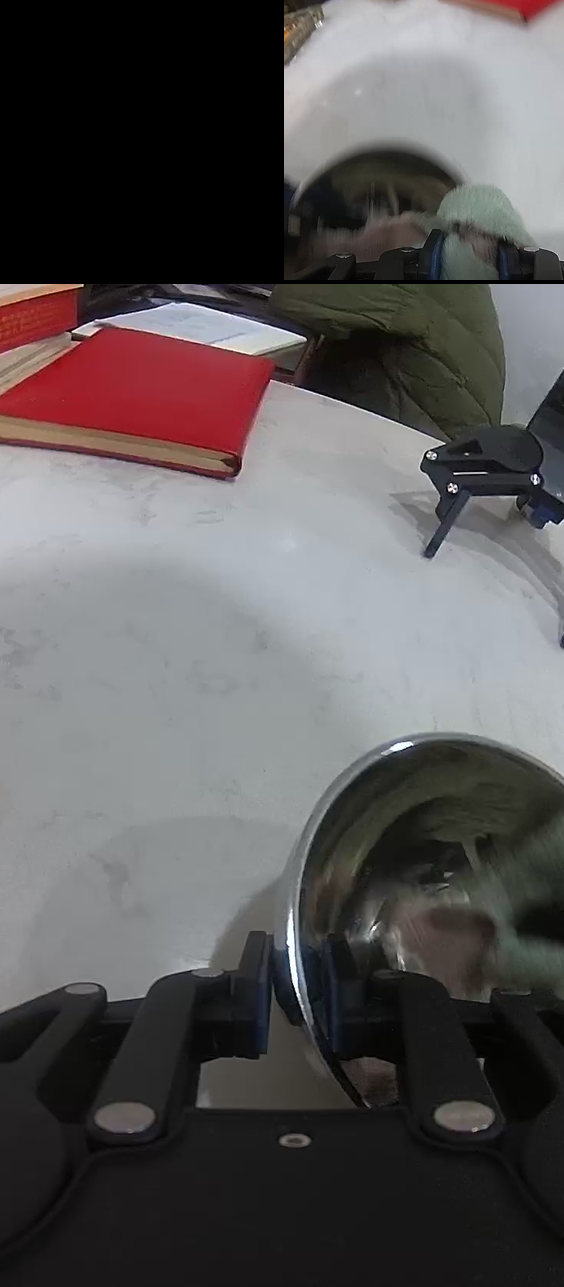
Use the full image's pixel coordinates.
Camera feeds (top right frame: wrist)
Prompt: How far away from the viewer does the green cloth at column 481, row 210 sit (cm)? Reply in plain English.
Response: Along the camera's viewing axis, the green cloth at column 481, row 210 is 11.9 cm out.

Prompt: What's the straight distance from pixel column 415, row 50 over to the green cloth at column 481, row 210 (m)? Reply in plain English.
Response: The 3D distance between pixel column 415, row 50 and the green cloth at column 481, row 210 comes to 0.270 m.

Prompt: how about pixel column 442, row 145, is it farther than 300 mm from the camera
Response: Nope.

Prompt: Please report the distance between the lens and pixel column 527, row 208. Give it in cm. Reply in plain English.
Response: The range from the camera to pixel column 527, row 208 is 19.7 cm.

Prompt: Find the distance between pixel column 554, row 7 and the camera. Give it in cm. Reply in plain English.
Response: Pixel column 554, row 7 sits 35.1 cm from the camera.

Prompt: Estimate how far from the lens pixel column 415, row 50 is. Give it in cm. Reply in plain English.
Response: Pixel column 415, row 50 has a depth from the camera of 34.7 cm.

